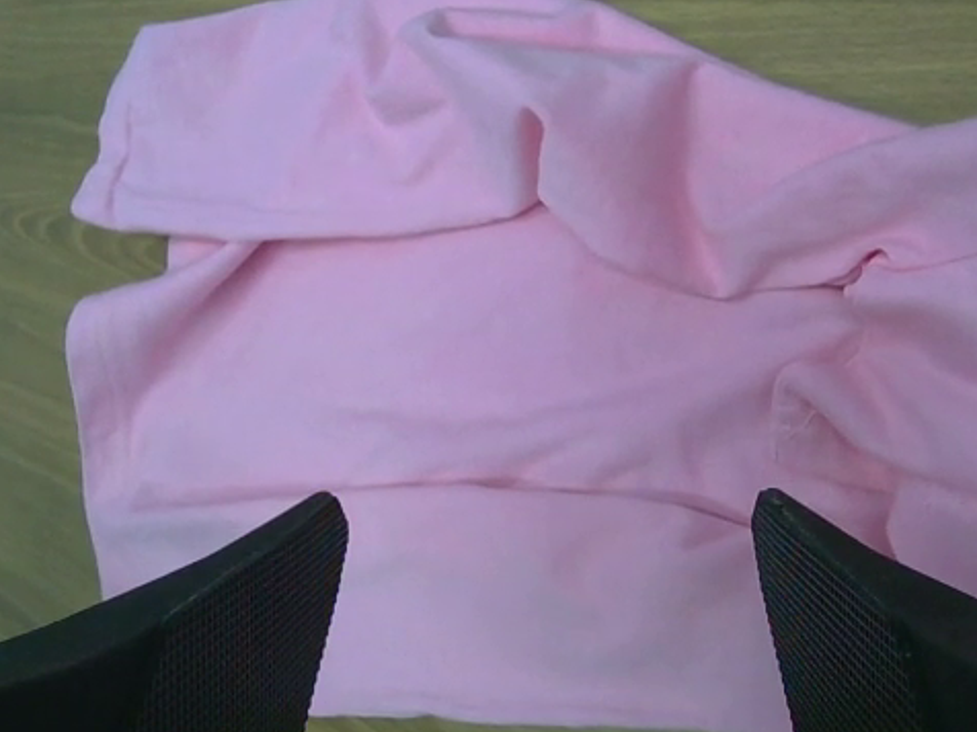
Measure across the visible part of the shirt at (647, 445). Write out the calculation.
Real size ~ 22.0 cm
Edge pixels: (620, 724), (687, 48)
Size in the image = sqrt((687 - 620)**2 + (724 - 48)**2) = 679 px
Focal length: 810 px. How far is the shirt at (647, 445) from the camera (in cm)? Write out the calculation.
Depth = focal length * real size / size in the image = 810 * 22.0 / 679 = 26.2 cm
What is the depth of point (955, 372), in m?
0.216
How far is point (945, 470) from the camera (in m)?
0.214
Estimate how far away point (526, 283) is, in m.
0.286
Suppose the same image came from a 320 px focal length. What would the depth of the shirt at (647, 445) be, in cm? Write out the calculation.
Depth = focal length * real size / size in the image = 320 * 22.0 / 679 = 10.4 cm
